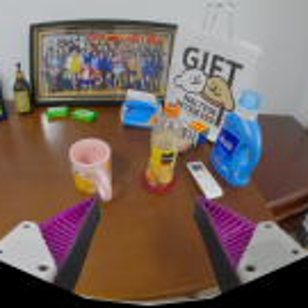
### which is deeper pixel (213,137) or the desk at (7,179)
pixel (213,137)

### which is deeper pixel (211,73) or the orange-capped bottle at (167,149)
pixel (211,73)

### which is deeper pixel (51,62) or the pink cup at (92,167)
pixel (51,62)

